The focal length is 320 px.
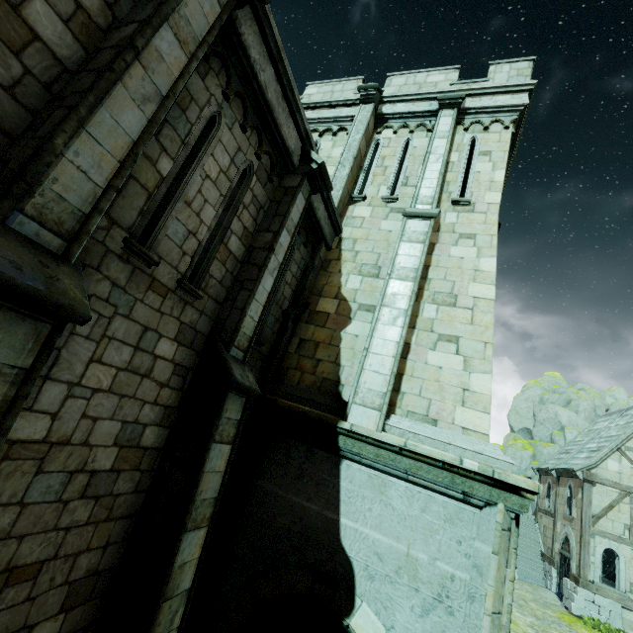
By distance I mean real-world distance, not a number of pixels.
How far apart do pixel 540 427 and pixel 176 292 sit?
4247cm

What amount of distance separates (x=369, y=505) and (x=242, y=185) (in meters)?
6.17

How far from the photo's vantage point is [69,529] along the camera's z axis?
3549mm

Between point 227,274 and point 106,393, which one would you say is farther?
point 227,274

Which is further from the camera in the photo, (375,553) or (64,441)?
(375,553)

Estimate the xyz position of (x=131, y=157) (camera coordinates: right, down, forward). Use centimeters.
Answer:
(-184, -157, 314)

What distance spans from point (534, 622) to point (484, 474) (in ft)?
53.9

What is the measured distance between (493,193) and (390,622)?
9.46 metres

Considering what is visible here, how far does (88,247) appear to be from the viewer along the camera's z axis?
3.39 m

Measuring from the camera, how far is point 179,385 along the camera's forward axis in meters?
4.85

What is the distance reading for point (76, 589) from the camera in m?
3.70

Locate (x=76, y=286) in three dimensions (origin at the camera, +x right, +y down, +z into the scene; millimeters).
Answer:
(-2047, -257, 2701)

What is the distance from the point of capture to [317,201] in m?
7.74

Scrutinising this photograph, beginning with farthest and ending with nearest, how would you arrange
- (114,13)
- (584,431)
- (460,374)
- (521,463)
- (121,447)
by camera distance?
(521,463)
(584,431)
(460,374)
(121,447)
(114,13)

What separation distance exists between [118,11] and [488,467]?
7.70 meters

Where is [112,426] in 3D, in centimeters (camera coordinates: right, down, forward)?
(-251, 136, 389)

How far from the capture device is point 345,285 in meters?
8.30

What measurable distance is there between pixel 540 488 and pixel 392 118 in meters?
10.8

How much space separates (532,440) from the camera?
115 ft

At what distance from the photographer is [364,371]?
6.55 meters

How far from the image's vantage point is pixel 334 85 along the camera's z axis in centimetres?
1195

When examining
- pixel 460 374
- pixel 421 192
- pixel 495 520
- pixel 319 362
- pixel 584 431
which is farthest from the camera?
pixel 584 431

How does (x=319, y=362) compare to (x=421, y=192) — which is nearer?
(x=319, y=362)
